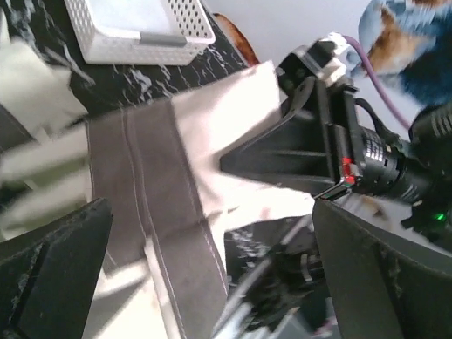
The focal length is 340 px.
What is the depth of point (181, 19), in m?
0.627
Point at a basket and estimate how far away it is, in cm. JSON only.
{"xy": [135, 9], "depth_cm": 61.3}
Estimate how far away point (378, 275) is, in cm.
9.0
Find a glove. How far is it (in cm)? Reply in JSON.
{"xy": [147, 159], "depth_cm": 24.8}
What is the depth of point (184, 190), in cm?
23.0
